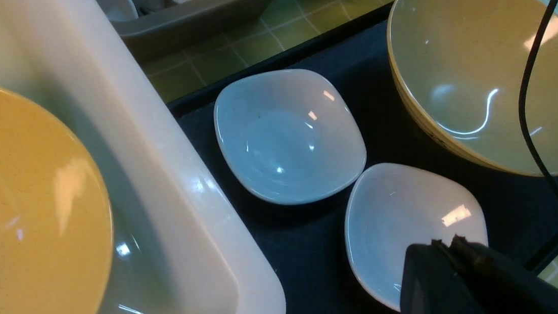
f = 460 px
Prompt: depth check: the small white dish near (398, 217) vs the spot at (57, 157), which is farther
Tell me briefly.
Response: The small white dish near (398, 217) is further away.

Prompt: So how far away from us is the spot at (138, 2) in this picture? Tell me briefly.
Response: Estimated at 16.0 in.

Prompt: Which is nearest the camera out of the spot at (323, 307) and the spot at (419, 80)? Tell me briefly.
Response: That would be the spot at (323, 307).

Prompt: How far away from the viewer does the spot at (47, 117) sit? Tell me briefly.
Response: Roughly 11.6 in from the viewpoint.

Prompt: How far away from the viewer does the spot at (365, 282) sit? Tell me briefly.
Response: Close to 14.3 in.

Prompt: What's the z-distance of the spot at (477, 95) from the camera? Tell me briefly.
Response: Estimated at 19.0 in.

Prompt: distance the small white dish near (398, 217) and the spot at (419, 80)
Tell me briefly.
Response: approx 5.9 in

